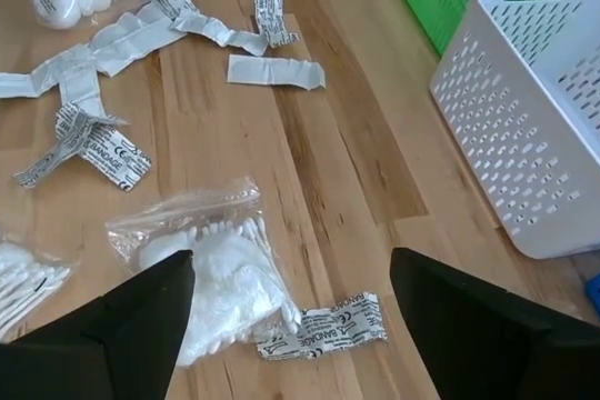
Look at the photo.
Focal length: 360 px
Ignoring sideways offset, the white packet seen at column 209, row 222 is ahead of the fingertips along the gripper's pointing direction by 0.120 metres.
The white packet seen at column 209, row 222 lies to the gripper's left.
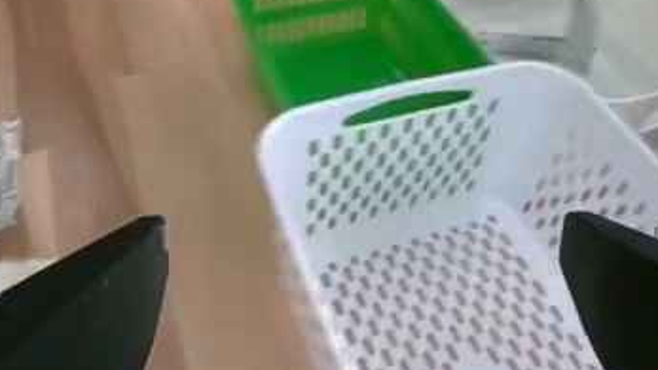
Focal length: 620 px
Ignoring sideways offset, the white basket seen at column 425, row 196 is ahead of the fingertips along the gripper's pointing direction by 0.180 metres.
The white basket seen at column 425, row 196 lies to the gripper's right.
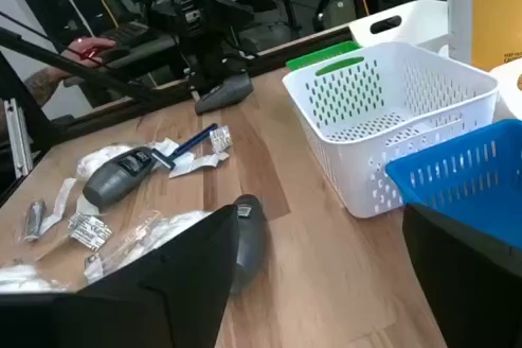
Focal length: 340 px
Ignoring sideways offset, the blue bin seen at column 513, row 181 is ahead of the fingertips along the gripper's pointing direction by 0.154 metres.
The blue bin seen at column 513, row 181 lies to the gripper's right.
